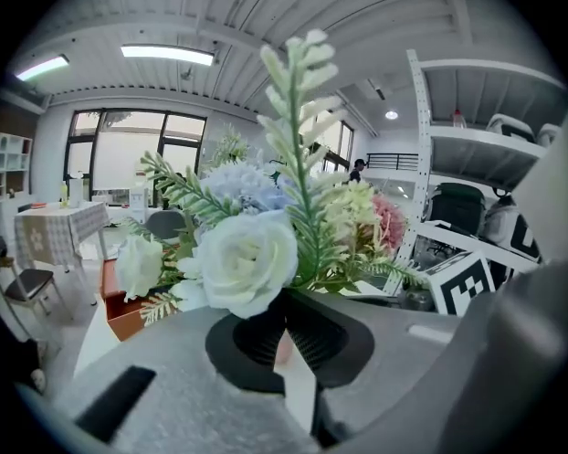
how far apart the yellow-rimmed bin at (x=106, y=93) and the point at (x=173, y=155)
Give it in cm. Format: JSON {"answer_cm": null}
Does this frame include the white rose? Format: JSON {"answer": true}
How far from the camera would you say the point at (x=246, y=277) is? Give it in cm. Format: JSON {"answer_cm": 8.0}
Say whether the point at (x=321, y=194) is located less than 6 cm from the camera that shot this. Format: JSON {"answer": false}
